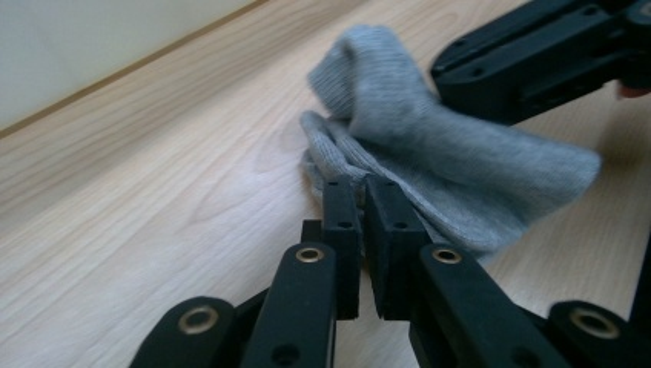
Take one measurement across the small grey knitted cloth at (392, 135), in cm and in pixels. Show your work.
Real span ≈ 7.5 cm
Opposite edges: (313, 88), (531, 220)
Apparent span = √((531 - 313)² + (220 - 88)²) = 255 px
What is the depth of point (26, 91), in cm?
12.5
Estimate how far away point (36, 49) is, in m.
0.119
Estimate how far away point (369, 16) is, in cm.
20.1
